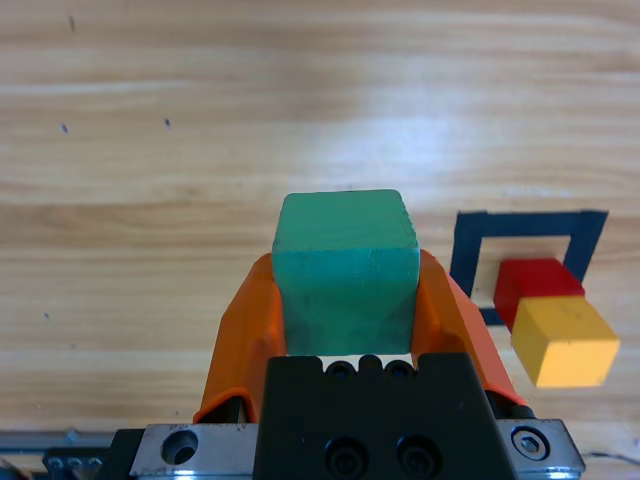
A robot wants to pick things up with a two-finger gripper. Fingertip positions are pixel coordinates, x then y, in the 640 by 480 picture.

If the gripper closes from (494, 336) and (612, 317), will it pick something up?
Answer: Yes

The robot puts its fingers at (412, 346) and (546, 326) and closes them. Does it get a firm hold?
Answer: No

